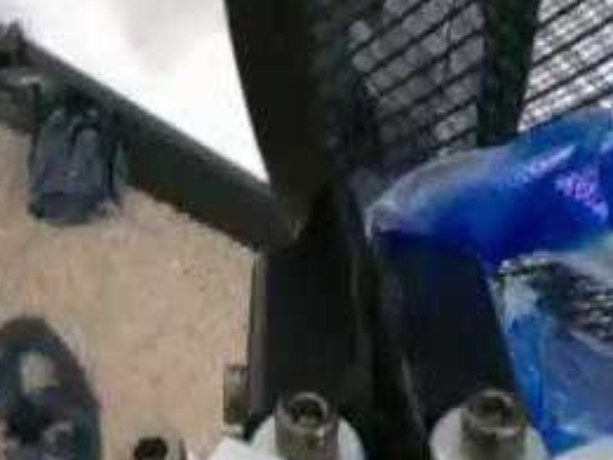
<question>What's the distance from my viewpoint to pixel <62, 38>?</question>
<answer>458 millimeters</answer>
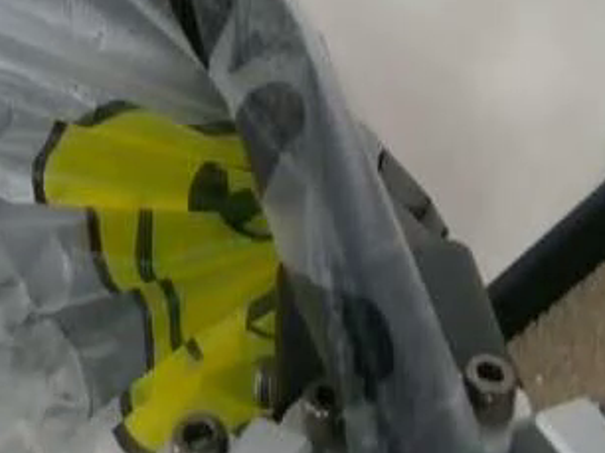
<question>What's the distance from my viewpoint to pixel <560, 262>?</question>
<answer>498 millimeters</answer>
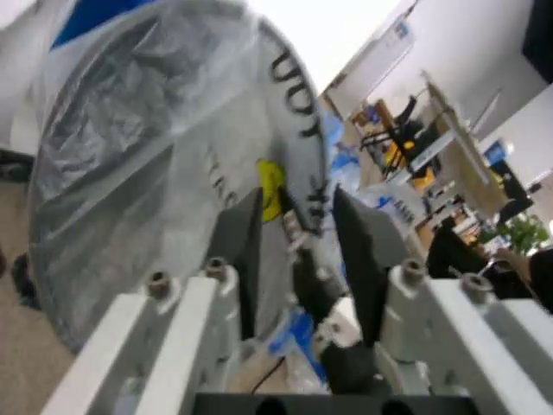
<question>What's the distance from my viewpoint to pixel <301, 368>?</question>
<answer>731 millimeters</answer>
